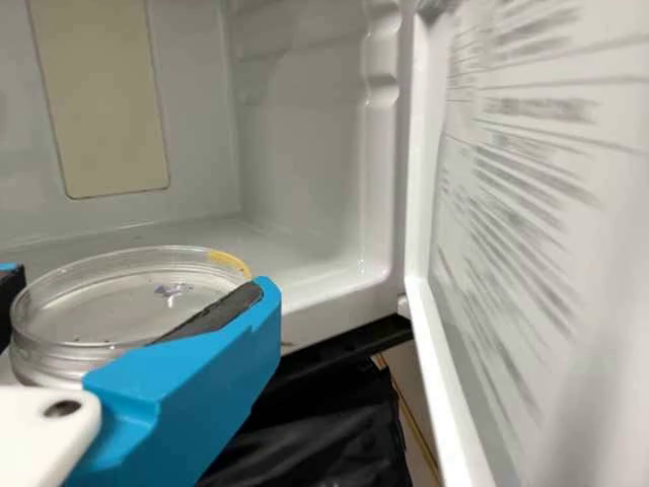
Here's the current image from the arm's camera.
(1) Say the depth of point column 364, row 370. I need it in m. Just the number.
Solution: 0.357
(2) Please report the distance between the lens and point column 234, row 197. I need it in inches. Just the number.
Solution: 20.3
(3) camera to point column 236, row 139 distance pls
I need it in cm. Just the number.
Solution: 49.3
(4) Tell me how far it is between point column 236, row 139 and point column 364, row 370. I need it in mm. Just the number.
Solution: 281
